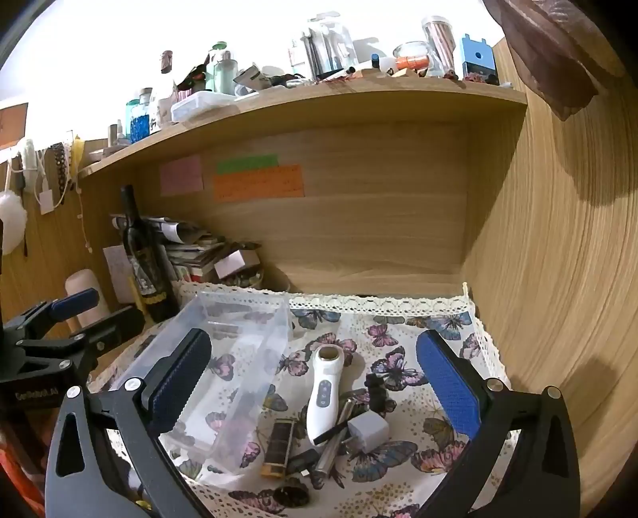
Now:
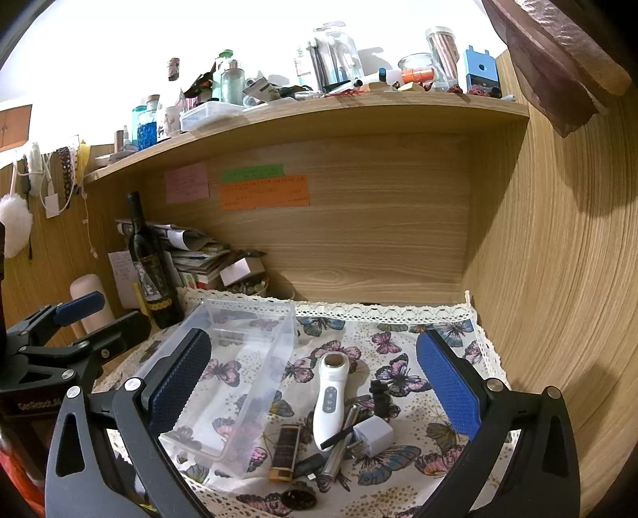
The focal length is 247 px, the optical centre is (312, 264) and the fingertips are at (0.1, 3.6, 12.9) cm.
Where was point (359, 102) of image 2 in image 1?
[351, 88]
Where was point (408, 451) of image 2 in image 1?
[405, 447]
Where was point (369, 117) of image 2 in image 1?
[362, 105]
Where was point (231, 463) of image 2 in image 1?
[223, 459]
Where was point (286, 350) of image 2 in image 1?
[280, 343]
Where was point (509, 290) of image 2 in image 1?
[508, 279]
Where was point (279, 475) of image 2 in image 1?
[272, 471]
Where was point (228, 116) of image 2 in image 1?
[218, 105]
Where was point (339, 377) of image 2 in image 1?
[333, 371]
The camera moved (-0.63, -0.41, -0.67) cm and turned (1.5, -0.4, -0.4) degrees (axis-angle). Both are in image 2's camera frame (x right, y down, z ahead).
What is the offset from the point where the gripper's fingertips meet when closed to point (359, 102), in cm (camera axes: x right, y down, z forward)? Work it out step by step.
In image 1: (351, 88)
Lens distortion: too large to triangulate
Depth ≈ 19.6 cm
Right of the camera ≈ 4.4 cm
Down from the camera ≈ -15.5 cm
Offset = (right, down, depth) - fingertips = (4.4, -15.5, 19.6) - (0.1, 3.6, 12.9) = (4.3, -19.1, 6.7) cm
Between the fingers? no
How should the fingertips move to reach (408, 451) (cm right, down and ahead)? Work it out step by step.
In image 1: (405, 447)
Lens distortion: too large to triangulate
Depth ≈ 18.8 cm
Right of the camera ≈ 10.0 cm
Down from the camera ≈ 19.6 cm
Offset = (right, down, depth) - fingertips = (10.0, 19.6, 18.8) - (0.1, 3.6, 12.9) = (9.9, 16.0, 5.9) cm
Between the fingers? no
